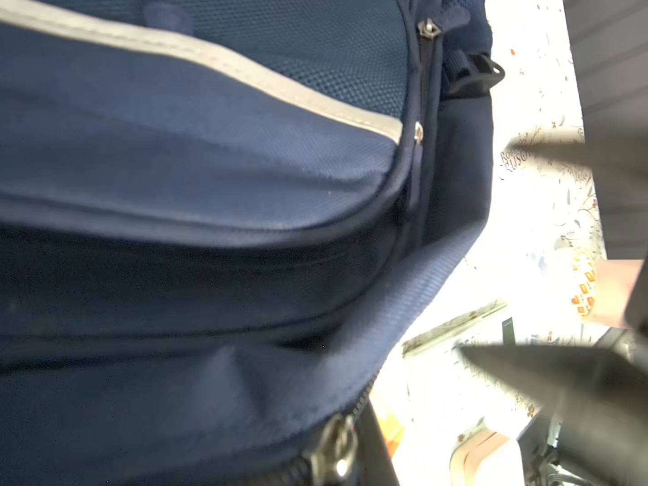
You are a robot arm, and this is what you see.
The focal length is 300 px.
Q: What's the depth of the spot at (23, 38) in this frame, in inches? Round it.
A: 3 in.
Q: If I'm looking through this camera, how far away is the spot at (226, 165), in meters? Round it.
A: 0.09 m.
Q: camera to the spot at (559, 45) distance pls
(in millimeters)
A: 422 mm.
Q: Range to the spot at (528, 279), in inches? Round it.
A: 14 in.
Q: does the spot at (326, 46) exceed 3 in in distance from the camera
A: Yes.
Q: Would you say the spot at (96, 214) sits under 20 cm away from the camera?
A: Yes.
